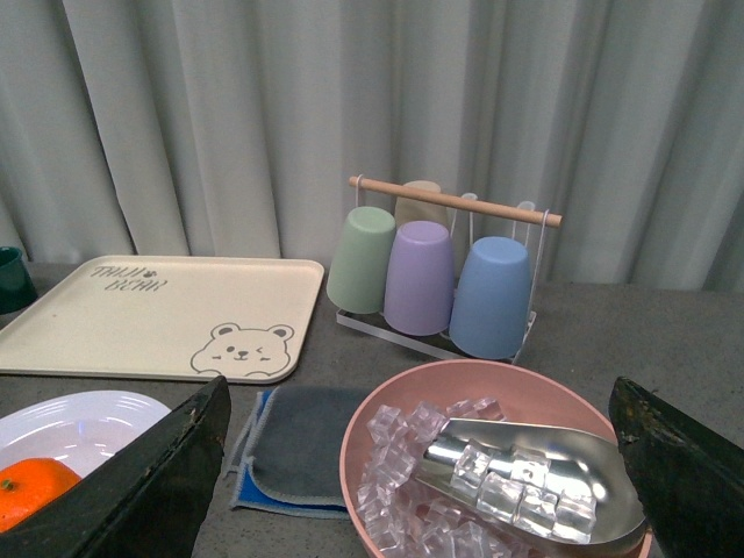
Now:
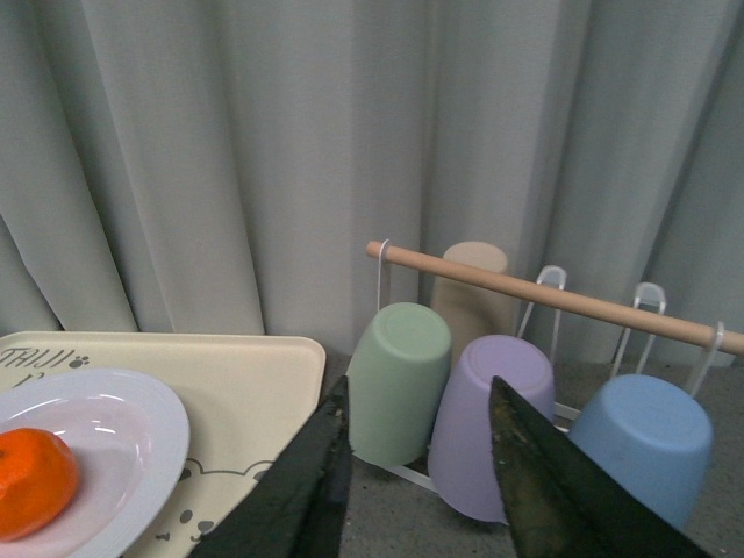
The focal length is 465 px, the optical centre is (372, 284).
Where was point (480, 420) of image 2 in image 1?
[406, 261]
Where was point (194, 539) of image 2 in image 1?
[237, 359]
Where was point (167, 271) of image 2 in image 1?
[215, 206]
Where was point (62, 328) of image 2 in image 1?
[136, 253]
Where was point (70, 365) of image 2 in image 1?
[144, 276]
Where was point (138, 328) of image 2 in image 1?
[190, 253]
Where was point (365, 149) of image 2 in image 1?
[350, 118]
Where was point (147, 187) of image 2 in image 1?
[206, 144]
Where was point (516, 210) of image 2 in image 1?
[454, 162]
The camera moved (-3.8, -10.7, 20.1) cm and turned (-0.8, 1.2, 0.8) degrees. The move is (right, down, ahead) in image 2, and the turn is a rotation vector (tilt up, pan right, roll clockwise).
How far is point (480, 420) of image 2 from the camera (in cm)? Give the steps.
Same point in image 1: (406, 261)
Lens distortion: small
Corrected for the turn = (406, 261) rotated by (0.8, -1.2, -0.8) degrees = (396, 254)
Disparity in y = 254 - 420 = -166 px
Pixels from centre = 254 - 284 = -30 px
Depth = (focal length * move down - pixels from centre * move ahead) / disparity = (465 * (-10.7) - (-30) * 20.1) / (-166) = (-4975.5 - (-603)) / (-166) = -4372.5 / (-166) = 26.3 cm
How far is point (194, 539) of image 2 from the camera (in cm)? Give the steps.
Same point in image 1: (237, 359)
Lens distortion: small
Corrected for the turn = (237, 359) rotated by (0.8, -1.2, -0.8) degrees = (228, 355)
Disparity in y = 355 - 539 = -184 px
Pixels from centre = 355 - 284 = 71 px
Depth = (focal length * move down - pixels from centre * move ahead) / disparity = (465 * (-10.7) - 71 * 20.1) / (-184) = (-4975.5 - 1427.1) / (-184) = -6402.6 / (-184) = 34.8 cm
